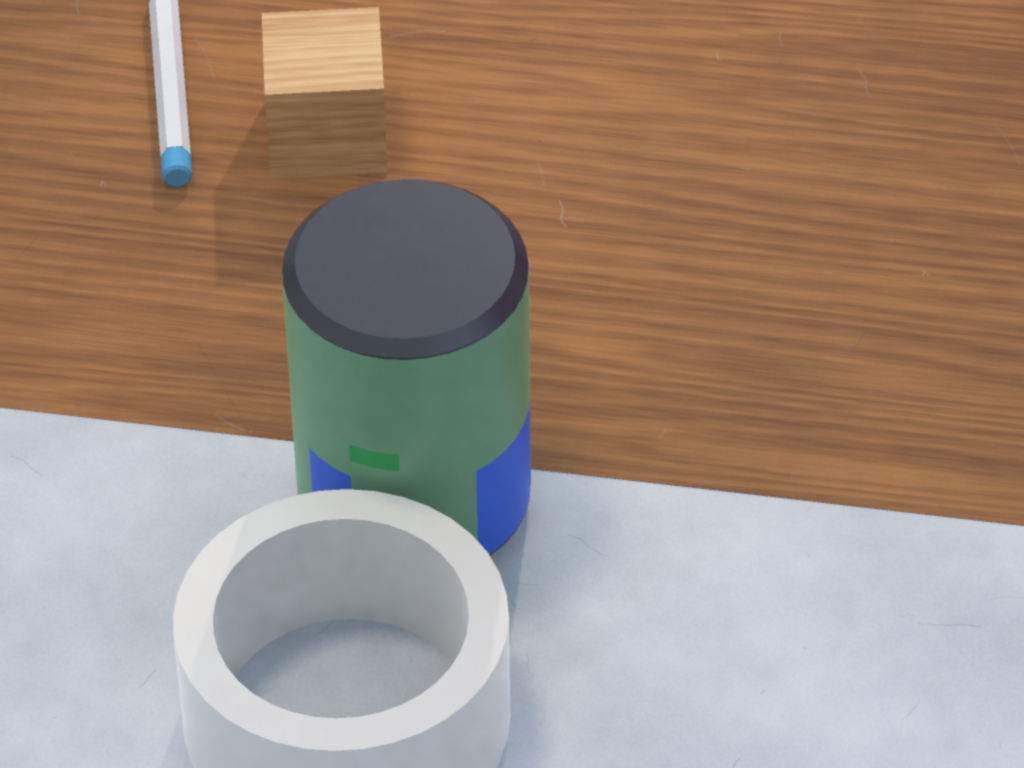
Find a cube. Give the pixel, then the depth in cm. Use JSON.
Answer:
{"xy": [324, 92], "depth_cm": 145.0}

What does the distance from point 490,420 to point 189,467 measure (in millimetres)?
125

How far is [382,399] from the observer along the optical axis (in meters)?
1.294

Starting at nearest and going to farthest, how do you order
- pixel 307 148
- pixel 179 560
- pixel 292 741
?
pixel 292 741 → pixel 179 560 → pixel 307 148

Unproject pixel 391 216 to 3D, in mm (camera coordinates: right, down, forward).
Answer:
(-36, -51, 1312)

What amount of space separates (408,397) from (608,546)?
10.9 cm

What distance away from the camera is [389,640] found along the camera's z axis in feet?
4.409

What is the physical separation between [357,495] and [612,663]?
0.312 feet

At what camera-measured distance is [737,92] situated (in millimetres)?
1505

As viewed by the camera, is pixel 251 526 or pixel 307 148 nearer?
pixel 251 526

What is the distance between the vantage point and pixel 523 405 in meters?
1.332

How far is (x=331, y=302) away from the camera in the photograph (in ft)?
4.228

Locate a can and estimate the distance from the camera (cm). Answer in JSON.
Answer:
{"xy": [412, 352], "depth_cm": 127.9}

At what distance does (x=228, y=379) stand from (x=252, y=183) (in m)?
0.090

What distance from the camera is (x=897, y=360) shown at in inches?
55.91

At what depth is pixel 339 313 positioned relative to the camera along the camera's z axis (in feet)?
4.219

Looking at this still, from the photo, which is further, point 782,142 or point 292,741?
point 782,142

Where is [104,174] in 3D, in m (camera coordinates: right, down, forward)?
(-0.139, -0.071, 1.481)

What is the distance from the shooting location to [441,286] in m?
1.293
